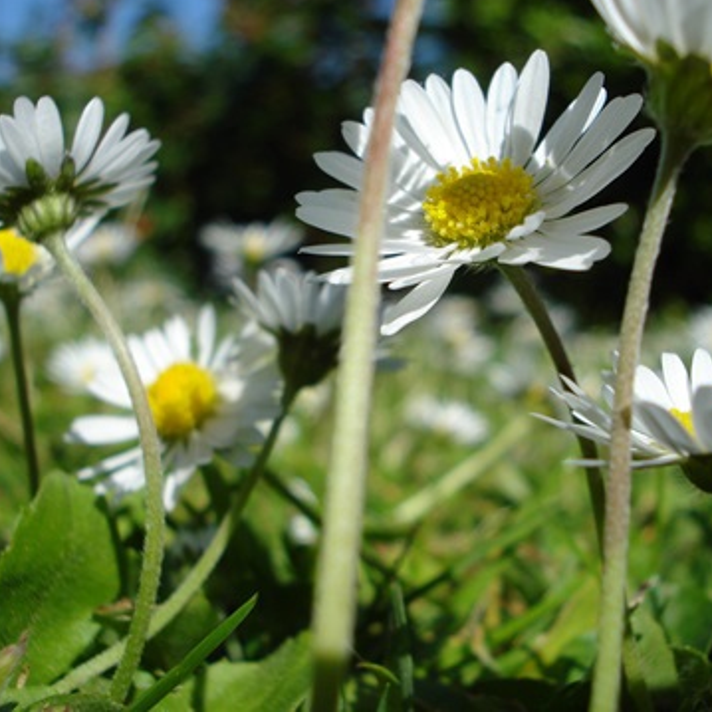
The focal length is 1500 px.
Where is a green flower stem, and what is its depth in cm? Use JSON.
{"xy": [145, 453], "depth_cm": 14.9}
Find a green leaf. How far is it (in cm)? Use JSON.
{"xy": [54, 578], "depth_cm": 16.3}
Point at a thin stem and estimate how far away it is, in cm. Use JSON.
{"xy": [193, 574], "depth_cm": 16.2}
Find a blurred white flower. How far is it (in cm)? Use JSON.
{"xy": [42, 161], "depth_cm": 15.8}
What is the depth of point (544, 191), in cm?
16.1
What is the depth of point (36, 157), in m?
0.157
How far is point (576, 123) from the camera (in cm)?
15.4
